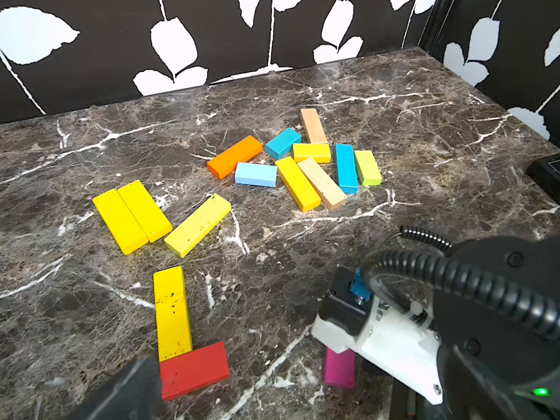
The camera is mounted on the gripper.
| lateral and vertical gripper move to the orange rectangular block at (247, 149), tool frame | 7.8 centimetres to the left; 6.1 centimetres down |
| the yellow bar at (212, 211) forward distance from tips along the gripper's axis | 27.9 centimetres |
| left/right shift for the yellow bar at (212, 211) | 11.2 centimetres to the left |
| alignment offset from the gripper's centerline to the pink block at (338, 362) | 4.1 centimetres to the right; 18.0 centimetres down |
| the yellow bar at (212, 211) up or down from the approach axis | down |
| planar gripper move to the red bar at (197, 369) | 9.3 centimetres to the left; 17.1 centimetres down |
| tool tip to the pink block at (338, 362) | 22.5 centimetres |
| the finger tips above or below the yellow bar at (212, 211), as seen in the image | below |
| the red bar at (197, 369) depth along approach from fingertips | 11.7 centimetres |
